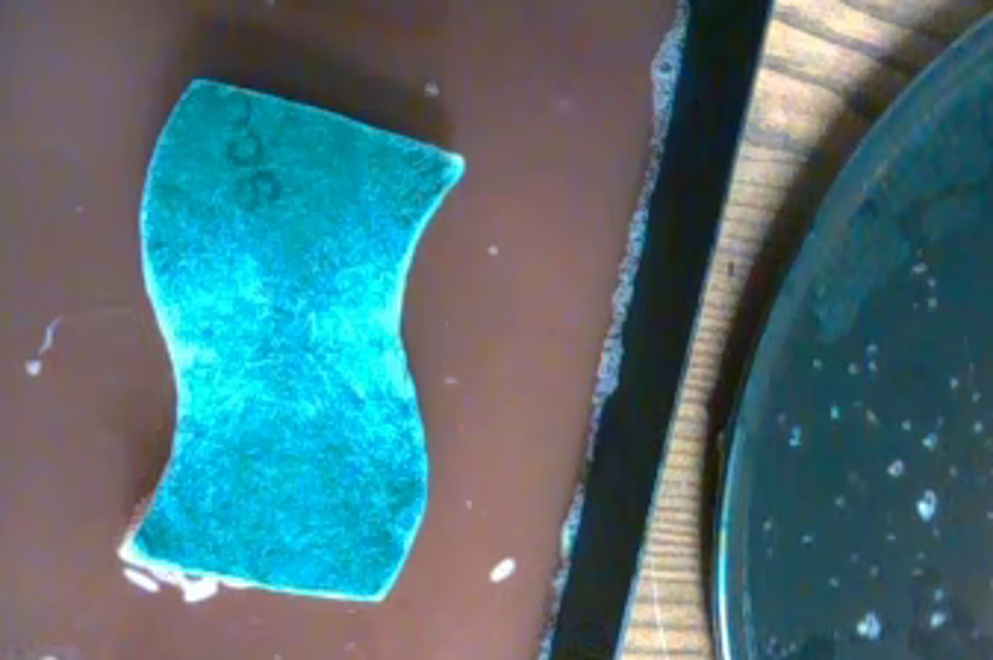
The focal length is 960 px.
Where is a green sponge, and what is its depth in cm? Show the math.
Location: (290, 198)
Edge pixels: (259, 584), (310, 109)
Apparent span = sqrt((310 - 259)^2 + (584 - 109)^2) = 478 px
Physical span: about 11.2 cm
Depth = focal length * physical span / apparent span = 960 * 11.2 / 478 = 22.5 cm
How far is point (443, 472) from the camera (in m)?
0.264
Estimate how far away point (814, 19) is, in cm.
27.4
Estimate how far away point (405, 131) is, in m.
0.246
